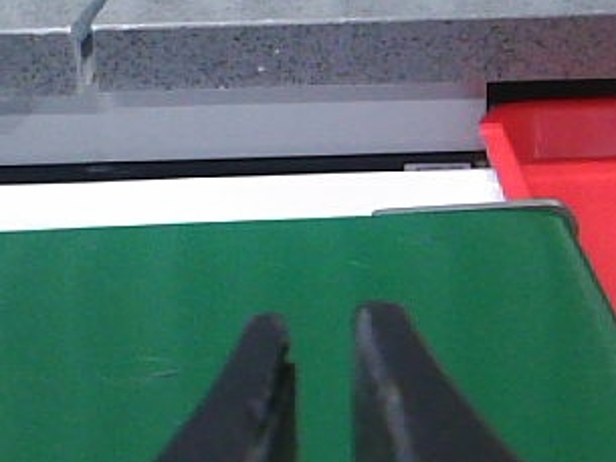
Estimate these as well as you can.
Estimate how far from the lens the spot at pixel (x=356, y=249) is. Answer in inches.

14.3 in

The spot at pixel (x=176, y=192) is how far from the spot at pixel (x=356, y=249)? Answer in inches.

8.0 in

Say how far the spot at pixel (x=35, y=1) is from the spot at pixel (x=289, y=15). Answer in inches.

6.0 in

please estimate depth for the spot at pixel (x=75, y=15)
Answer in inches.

20.9 in

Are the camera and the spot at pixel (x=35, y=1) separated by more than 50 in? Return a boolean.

false

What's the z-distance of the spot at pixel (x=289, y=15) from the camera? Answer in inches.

20.3 in

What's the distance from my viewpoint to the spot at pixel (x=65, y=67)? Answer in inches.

20.5 in

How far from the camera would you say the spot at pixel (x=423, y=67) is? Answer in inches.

20.3 in

